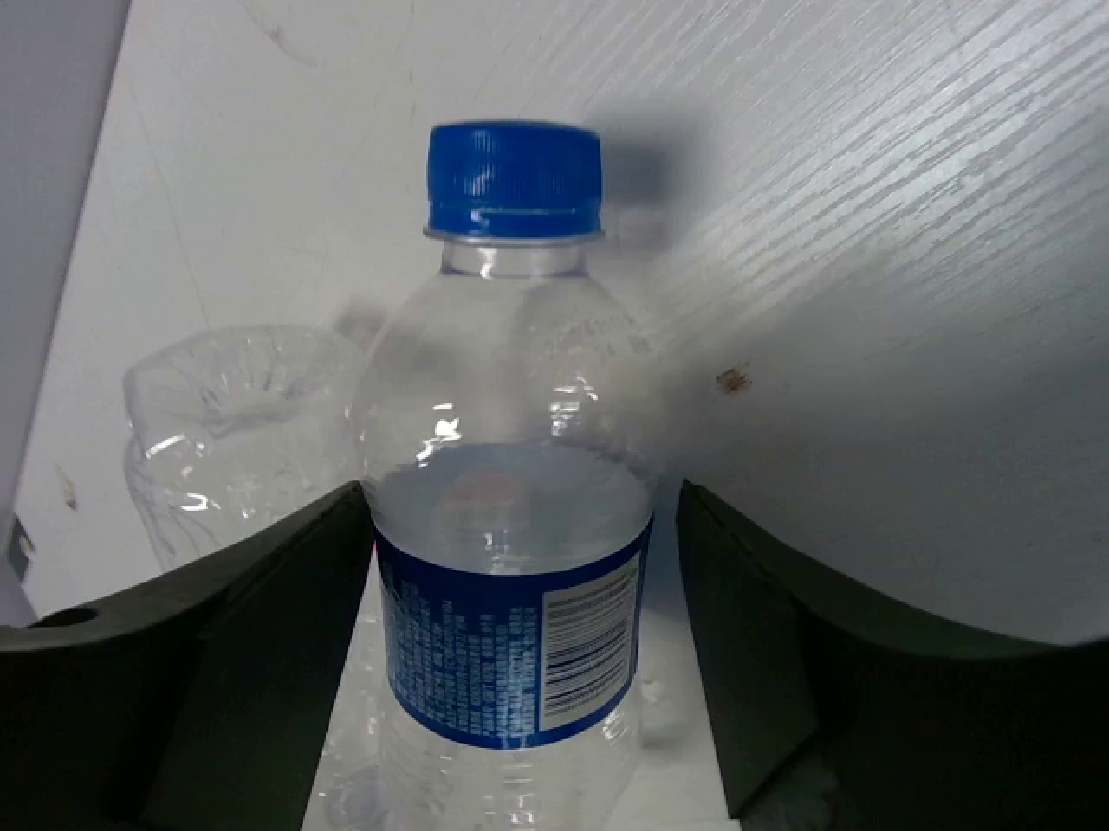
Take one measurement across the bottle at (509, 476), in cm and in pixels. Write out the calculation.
Real size ≈ 5.3 cm
Edges: (363, 476), (654, 476)
Size in the image = 654 − 363 = 291 px
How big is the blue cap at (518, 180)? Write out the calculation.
Real size ≈ 2.8 cm
Edges: (428, 180), (600, 180)
Size in the image = 600 − 428 = 172 px
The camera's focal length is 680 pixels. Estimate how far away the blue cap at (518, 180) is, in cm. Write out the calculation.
Distance = focal length × real size ÷ size in the image = 680 × 2.8 ÷ 172 = 11.1 cm
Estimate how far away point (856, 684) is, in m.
0.064
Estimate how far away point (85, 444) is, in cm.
39.2
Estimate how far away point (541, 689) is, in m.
0.120
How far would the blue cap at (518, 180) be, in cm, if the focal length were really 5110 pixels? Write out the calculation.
Distance = focal length × real size ÷ size in the image = 5110 × 2.8 ÷ 172 = 83.2 cm
